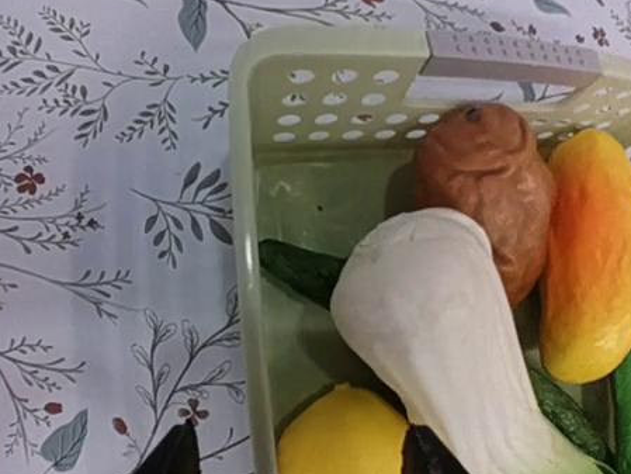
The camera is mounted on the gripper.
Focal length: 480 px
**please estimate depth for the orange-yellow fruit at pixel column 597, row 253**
17.7 centimetres

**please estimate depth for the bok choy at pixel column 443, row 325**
12.9 centimetres

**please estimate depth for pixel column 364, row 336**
13.5 centimetres

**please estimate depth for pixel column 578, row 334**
17.8 centimetres

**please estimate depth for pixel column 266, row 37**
13.5 centimetres

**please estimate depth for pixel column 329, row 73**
14.9 centimetres

